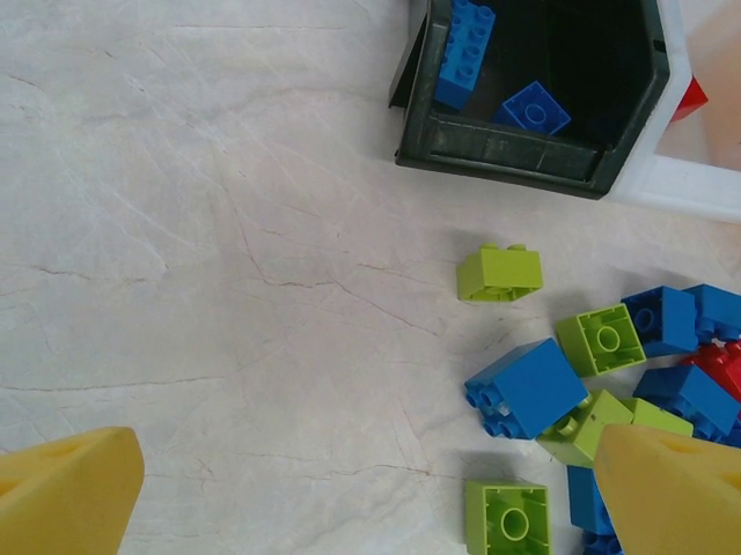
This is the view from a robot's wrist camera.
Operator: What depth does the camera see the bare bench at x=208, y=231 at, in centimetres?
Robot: 22.7 cm
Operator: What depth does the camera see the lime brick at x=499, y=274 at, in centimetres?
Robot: 22.0 cm
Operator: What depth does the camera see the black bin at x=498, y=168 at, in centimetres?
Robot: 23.6 cm
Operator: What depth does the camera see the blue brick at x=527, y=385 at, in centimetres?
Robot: 20.6 cm
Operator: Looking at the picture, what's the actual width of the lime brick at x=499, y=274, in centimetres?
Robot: 4.3 cm
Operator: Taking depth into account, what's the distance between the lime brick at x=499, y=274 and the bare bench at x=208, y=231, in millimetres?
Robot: 145 mm
